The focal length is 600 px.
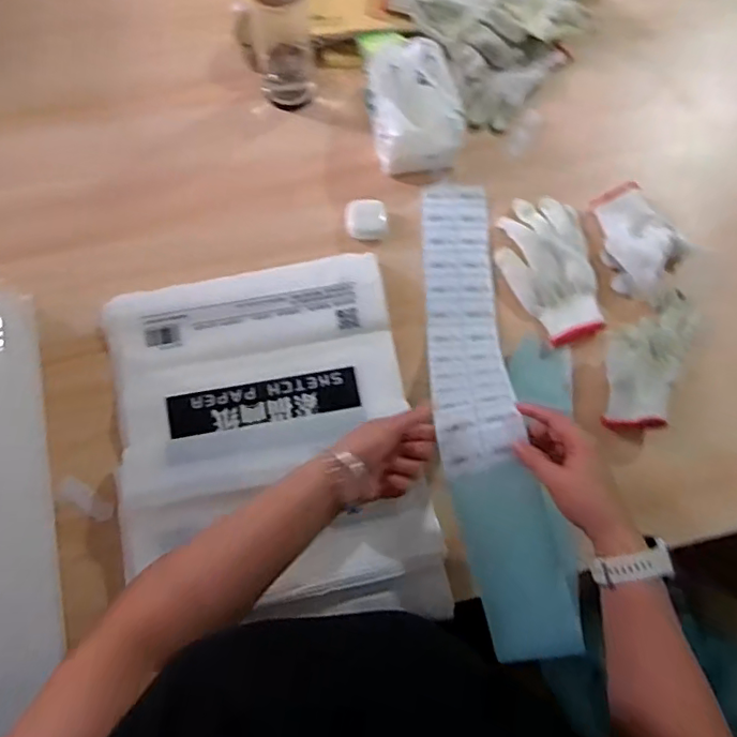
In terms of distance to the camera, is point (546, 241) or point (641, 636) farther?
point (546, 241)

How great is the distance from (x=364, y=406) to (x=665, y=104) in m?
0.573

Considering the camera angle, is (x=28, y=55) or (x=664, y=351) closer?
(x=664, y=351)

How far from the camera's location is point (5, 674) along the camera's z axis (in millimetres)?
501

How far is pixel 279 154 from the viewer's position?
2.462ft

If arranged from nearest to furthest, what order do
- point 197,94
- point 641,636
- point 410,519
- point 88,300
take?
point 641,636 < point 410,519 < point 88,300 < point 197,94

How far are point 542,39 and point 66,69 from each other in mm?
625

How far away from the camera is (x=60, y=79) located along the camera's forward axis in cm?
77.9

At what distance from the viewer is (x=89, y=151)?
29.28 inches

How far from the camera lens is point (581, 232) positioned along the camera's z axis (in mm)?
731

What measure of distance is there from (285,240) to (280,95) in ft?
0.651

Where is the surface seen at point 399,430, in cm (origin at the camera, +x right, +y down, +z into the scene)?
(2.7, 5.4, 53.0)

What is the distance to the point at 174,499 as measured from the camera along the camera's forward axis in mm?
597

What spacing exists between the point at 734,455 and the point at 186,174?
720mm

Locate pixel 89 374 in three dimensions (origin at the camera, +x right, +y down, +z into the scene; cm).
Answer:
(-30.7, 0.6, 66.0)

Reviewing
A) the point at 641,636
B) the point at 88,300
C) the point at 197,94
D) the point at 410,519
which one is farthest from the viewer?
the point at 197,94

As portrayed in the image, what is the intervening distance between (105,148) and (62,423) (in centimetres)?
35.0

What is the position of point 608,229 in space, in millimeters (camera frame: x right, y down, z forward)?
(292, -168, 727)

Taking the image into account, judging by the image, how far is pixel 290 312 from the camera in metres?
0.671

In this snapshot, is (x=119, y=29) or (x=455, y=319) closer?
(x=455, y=319)

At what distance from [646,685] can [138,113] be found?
813 millimetres

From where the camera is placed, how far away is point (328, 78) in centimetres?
78.9

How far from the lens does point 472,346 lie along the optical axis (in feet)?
2.206
